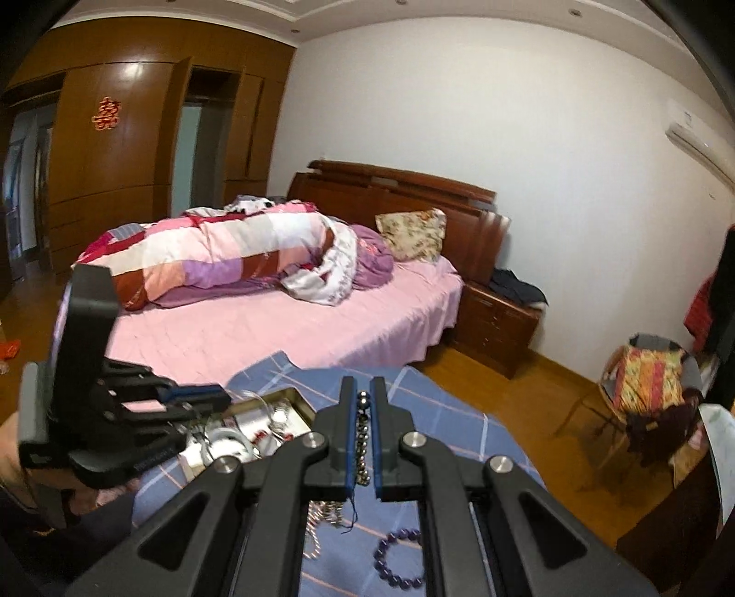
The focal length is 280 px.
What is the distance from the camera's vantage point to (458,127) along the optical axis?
1.672 meters

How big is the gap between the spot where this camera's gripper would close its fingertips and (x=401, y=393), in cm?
37.7

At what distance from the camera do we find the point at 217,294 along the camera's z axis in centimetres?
96.9

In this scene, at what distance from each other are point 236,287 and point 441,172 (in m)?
1.693

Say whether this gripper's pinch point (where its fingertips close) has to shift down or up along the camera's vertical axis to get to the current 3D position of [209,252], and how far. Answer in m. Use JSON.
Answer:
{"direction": "up", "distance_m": 0.257}

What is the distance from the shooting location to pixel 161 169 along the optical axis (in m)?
1.838

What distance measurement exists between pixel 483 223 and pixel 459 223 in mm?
163

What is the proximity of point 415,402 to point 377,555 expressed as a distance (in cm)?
27.7

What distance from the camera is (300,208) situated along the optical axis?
110.9cm

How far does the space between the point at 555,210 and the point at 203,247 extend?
6.660 feet

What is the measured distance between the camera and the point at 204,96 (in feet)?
7.435

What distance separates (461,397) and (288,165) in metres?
2.840

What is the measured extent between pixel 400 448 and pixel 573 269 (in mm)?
2072

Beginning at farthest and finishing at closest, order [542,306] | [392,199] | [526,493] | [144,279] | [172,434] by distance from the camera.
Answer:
[392,199]
[542,306]
[144,279]
[172,434]
[526,493]

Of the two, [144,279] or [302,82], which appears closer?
[144,279]

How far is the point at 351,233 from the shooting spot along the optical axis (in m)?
1.333

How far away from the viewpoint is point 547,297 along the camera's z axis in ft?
5.487

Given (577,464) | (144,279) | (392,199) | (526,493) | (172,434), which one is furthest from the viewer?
(392,199)

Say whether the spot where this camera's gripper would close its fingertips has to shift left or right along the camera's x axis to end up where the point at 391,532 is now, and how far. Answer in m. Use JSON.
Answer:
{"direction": "right", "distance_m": 0.037}

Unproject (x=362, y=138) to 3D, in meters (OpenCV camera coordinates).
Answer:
(0.039, -1.555, 2.156)

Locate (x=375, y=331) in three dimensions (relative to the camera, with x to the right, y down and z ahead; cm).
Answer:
(6.3, 6.4, 100.5)

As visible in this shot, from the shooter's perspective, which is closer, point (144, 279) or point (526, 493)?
point (526, 493)

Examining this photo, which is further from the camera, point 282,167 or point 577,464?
point 282,167

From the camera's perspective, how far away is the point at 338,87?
6.932 feet

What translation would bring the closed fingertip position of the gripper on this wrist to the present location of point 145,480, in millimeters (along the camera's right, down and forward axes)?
(-268, 172, 101)

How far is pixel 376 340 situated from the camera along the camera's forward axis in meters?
0.992

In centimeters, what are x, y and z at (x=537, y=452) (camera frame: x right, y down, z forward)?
(89.5, 69.2, 107.2)
